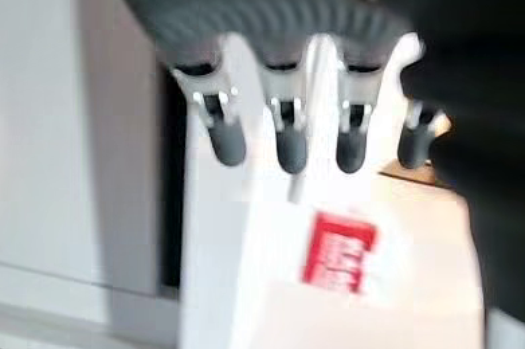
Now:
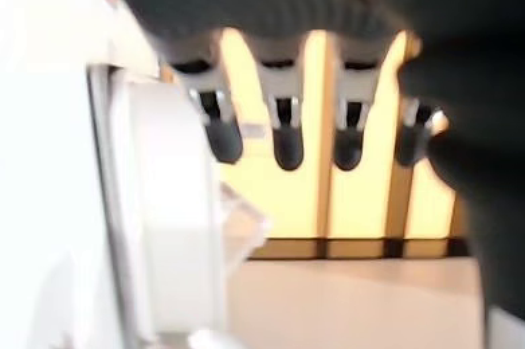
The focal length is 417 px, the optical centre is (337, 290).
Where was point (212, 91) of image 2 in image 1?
on the gripper
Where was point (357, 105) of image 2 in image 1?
on the gripper
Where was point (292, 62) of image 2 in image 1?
on the gripper
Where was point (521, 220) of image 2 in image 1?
on the gripper
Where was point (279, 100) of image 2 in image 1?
on the gripper
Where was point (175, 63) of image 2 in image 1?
on the gripper
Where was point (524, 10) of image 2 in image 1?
on the gripper
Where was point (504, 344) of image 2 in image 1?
on the gripper
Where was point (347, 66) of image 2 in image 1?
on the gripper
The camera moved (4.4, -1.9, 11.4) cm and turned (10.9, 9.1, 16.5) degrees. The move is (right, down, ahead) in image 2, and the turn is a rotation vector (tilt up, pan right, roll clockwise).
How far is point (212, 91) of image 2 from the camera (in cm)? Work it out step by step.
Match in image 1: it moves with the camera, so can't triangulate
Estimated depth: about 14.1 cm
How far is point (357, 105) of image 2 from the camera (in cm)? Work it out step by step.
Match in image 1: it moves with the camera, so can't triangulate
Estimated depth: about 16.0 cm
